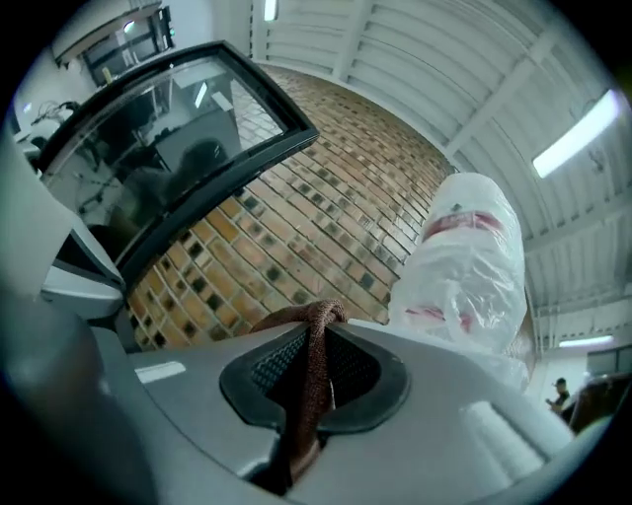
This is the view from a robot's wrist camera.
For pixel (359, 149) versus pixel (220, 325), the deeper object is pixel (359, 149).
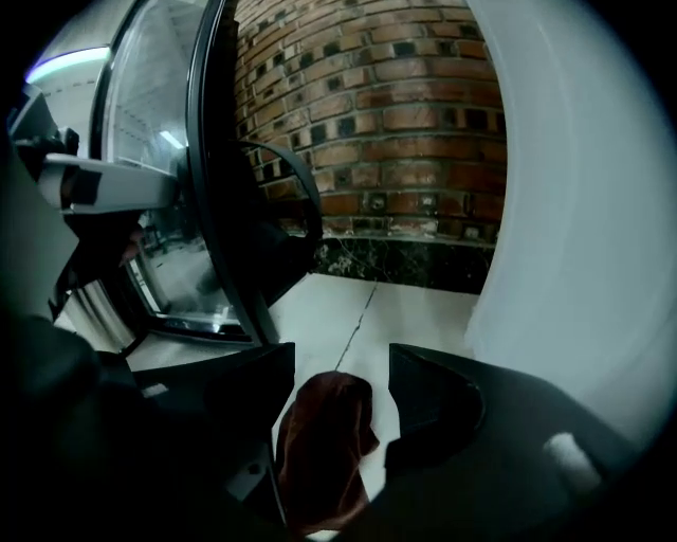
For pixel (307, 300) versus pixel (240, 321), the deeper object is pixel (307, 300).
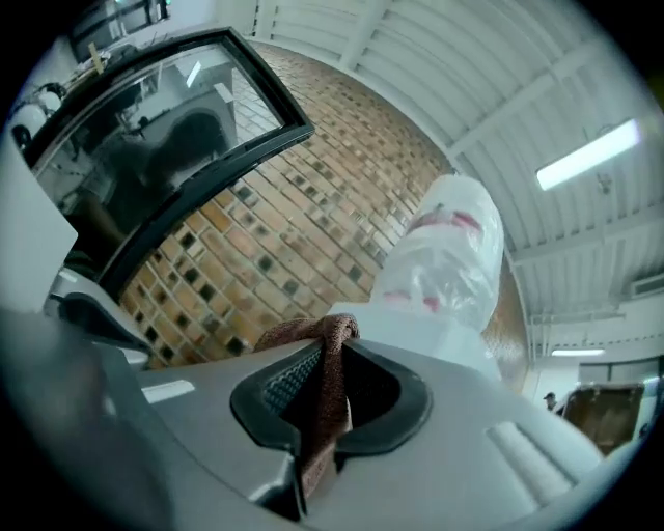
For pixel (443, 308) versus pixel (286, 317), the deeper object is pixel (286, 317).
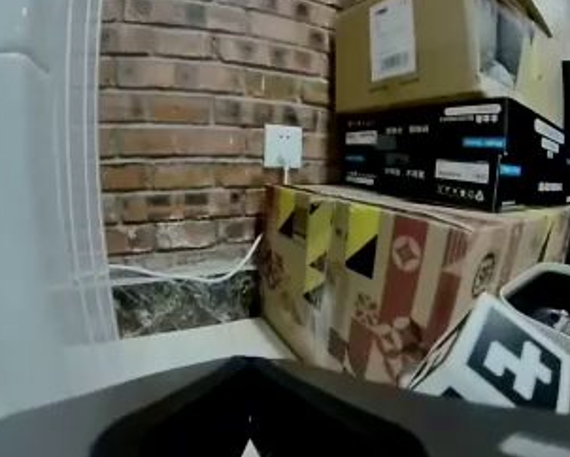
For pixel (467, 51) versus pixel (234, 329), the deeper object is pixel (234, 329).
